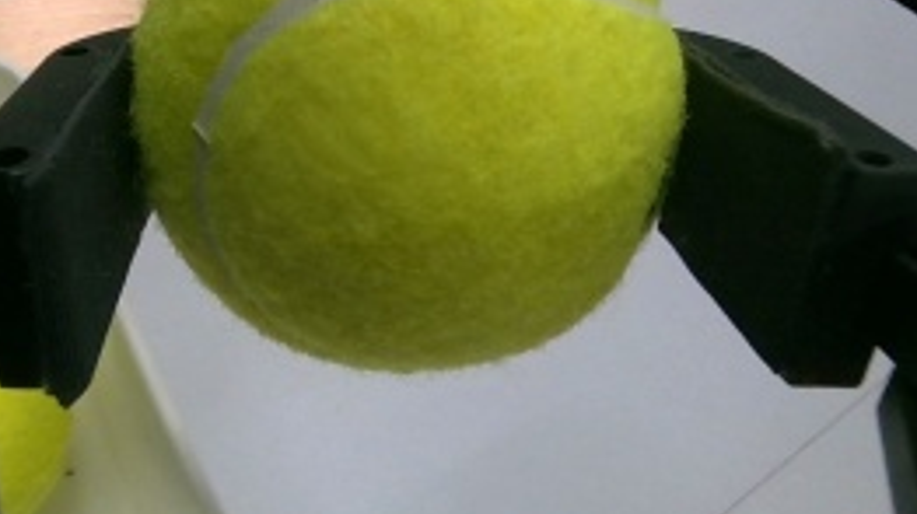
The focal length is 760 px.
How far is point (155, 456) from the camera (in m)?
0.180
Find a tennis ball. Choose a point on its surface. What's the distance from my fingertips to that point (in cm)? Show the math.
Where the fingertips would meet: at (383, 114), depth ~ 10.8 cm
Tennis ball: at (407, 89), depth ~ 7.7 cm
Ahead = object depth - fingertip depth = 7.7 - 10.8 = -3.1 cm
Right of the fingertips ~ 0.1 cm
Down from the fingertips ~ -0.1 cm
Total distance = sqrt(ahead**2 + right**2 + down**2) = sqrt((-3.1)**2 + 0.1**2 + (-0.1)**2) = 3.1 cm
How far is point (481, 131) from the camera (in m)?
0.078
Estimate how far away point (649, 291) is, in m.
0.340
